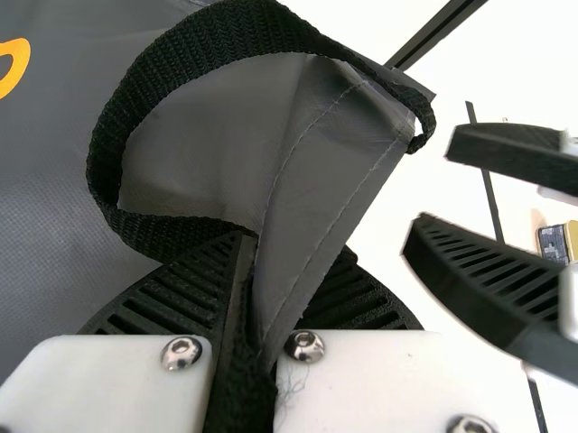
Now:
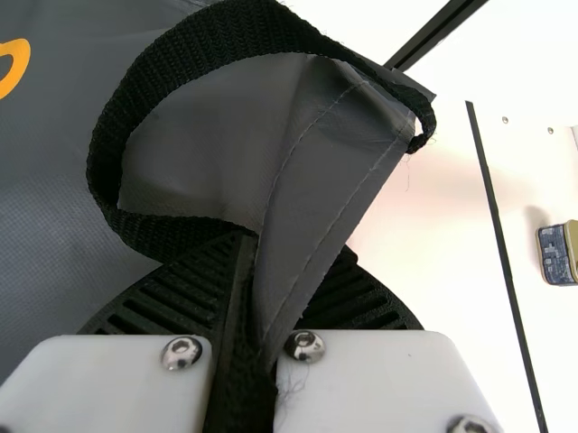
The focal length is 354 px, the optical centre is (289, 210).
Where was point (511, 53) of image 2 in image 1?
[511, 53]
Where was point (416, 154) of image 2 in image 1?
[416, 154]
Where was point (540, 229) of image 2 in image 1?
[540, 229]
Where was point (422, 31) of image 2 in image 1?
[422, 30]
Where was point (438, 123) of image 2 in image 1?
[437, 123]
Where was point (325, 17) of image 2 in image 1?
[326, 16]
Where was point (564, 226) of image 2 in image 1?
[563, 227]
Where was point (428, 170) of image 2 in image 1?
[428, 169]
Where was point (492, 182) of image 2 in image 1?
[492, 183]
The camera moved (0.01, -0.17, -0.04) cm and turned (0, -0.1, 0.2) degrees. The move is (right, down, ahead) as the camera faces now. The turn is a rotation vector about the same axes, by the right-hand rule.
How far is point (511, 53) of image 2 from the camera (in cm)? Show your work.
In image 1: (511, 53)
Lens distortion: small
With the camera's turn undone = (511, 53) rotated by (0, 0.1, -0.2) degrees = (511, 52)
Shift in y = 52 − 53 = -1 px, too small to triangulate
Depth by eye ≈ 47.5 cm
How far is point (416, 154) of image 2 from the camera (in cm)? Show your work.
In image 1: (416, 154)
Lens distortion: small
With the camera's turn undone = (416, 154) rotated by (0, 0.1, -0.2) degrees = (417, 154)
Shift in x = 417 − 416 = 1 px, too small to triangulate
Depth by eye ≈ 49.7 cm
